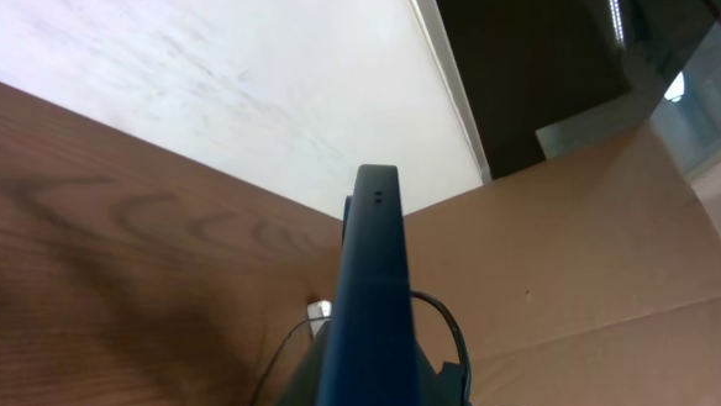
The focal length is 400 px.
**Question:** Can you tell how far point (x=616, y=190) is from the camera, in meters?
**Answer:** ~0.909 m

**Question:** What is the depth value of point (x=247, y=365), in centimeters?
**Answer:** ~52.6 cm

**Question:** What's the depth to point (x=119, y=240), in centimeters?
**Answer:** ~42.0 cm

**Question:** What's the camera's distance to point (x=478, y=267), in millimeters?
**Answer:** ~1005 mm

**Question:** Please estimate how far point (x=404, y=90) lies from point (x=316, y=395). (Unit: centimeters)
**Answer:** ~53.2 cm

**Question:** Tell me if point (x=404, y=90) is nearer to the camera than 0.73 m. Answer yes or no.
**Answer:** yes

